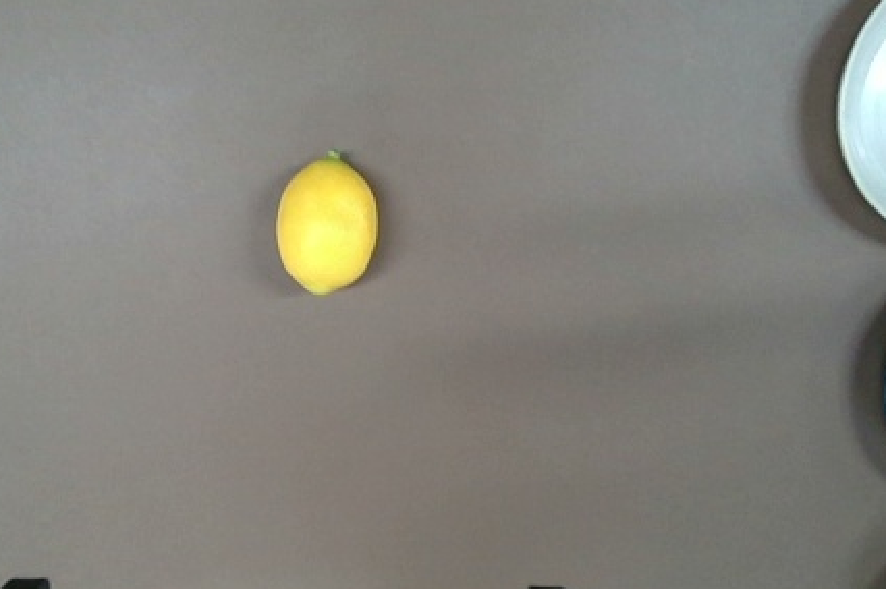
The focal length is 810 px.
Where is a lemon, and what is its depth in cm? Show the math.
Position in the image: (326, 208)
Opposite edges: (286, 267), (368, 184)
Apparent span = √((368 - 286)² + (267 - 184)²) = 117 px
True span ≈ 7.2 cm
Distance from the camera = focal length · true span / apparent span = 810 · 7.2 / 117 = 49.8 cm
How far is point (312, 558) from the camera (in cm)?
57.8
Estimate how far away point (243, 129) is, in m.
0.526
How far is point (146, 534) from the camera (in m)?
0.576
